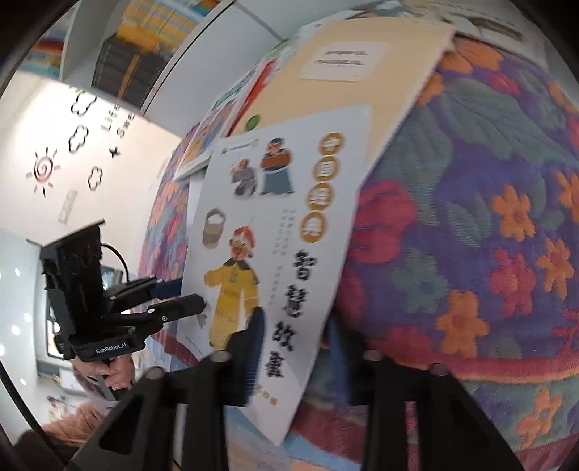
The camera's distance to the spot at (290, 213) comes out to 14.9 centimetres.
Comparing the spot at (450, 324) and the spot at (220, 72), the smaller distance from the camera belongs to the spot at (450, 324).
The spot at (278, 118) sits 17.3 centimetres from the camera.
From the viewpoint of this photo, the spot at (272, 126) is 17.5 centimetres away.
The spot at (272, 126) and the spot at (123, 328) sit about 21.0 centimetres from each other.
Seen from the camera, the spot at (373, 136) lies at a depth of 12.1 centimetres.
